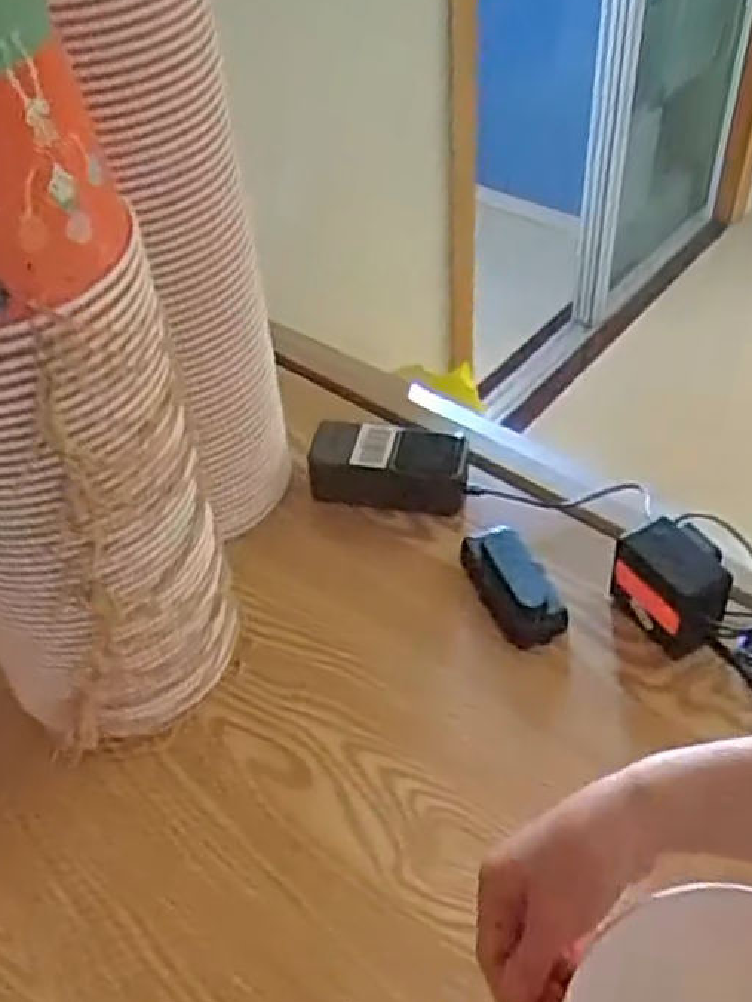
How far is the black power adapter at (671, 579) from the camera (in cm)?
73.1
